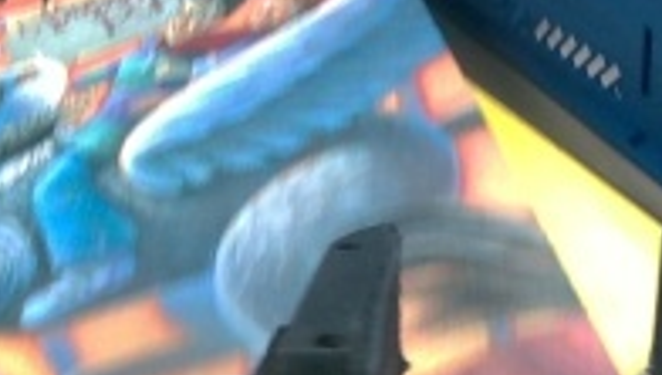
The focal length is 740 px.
Which is the more faraway one, the spot at column 103, row 42 or the spot at column 200, row 224?
The spot at column 103, row 42.
What depth would a depth sensor at the camera report for the spot at column 609, row 92?
0.218 metres.
How much distance separates the camera from the spot at column 15, row 25?
0.221 metres.
